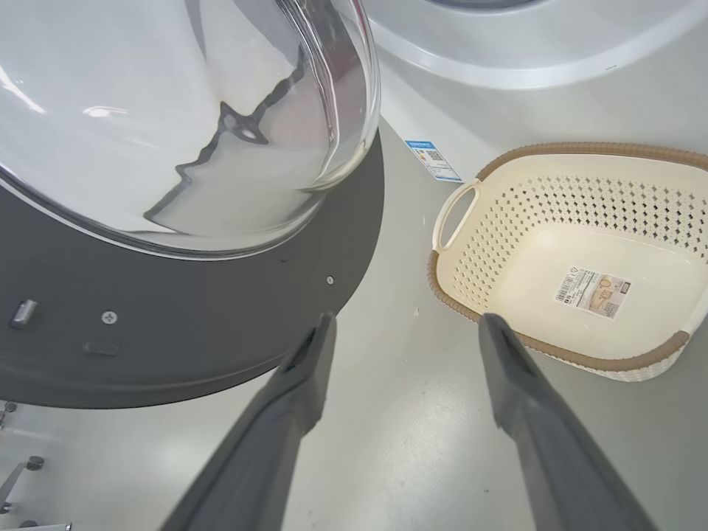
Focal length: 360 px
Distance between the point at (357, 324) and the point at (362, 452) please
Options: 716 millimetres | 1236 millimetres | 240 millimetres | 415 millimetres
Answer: 240 millimetres
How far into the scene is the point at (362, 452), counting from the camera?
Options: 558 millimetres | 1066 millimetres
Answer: 558 millimetres
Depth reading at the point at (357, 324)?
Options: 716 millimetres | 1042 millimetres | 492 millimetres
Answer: 716 millimetres
